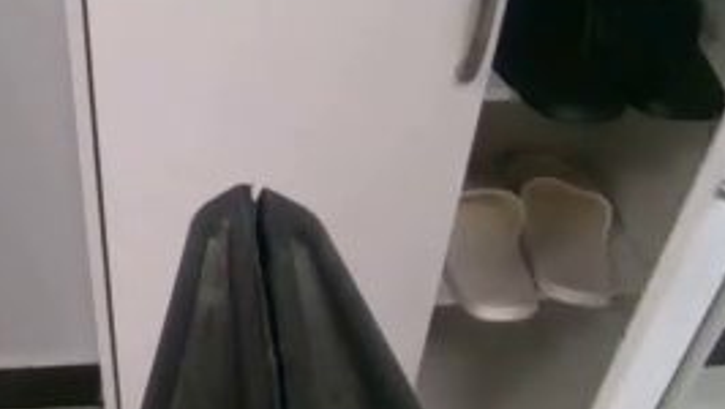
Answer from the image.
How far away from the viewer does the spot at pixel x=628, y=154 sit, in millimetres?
833 mm.
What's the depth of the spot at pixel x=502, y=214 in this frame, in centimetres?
80.2 cm.
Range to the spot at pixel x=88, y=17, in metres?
0.467 m.
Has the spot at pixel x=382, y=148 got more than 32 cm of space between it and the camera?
Yes.
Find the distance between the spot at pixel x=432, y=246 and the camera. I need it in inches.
24.3 in.
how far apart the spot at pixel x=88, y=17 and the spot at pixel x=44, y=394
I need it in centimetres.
63.6 cm.
